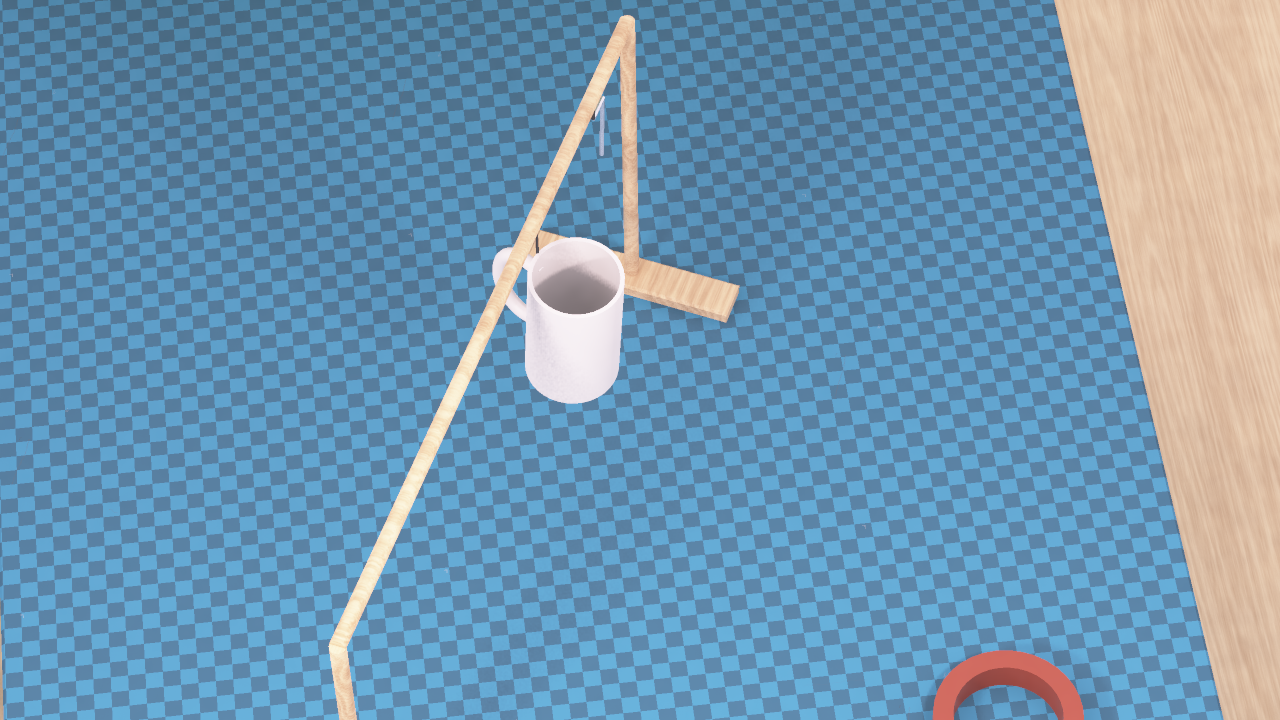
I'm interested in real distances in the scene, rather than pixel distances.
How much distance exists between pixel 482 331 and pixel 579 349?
0.114m

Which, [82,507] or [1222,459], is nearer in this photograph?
[82,507]

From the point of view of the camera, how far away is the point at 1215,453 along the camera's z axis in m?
3.646

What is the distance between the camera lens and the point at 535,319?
2585 mm

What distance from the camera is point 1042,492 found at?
9.148 ft

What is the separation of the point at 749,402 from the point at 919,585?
0.649 feet

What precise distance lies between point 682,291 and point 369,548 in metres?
0.314

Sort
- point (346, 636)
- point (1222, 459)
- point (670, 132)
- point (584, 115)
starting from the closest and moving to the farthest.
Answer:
1. point (346, 636)
2. point (584, 115)
3. point (670, 132)
4. point (1222, 459)

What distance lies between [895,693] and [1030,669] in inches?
3.78

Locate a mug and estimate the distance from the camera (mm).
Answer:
(570, 317), 2559 mm

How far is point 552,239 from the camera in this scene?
2908 millimetres

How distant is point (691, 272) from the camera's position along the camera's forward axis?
9.485 ft

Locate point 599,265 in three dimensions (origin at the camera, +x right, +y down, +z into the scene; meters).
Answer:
(-0.027, -0.064, 2.609)

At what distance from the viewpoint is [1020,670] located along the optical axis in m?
2.677

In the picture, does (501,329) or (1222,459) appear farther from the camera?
(1222,459)

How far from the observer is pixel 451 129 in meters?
2.985

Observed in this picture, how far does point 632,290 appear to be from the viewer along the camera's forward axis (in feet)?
9.461

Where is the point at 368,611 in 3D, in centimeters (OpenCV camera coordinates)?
(-19.3, 17.9, 273.6)
